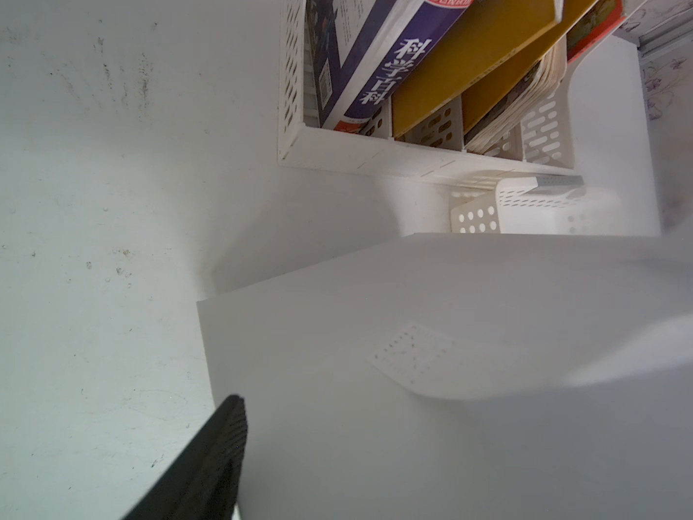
Question: how far in front of the tool tip is the white perforated basket at (546,205), along the approach
No need to be exact.
Answer: 34 cm

Question: left or right of the jaws: the white perforated basket at (546,205)
Answer: right

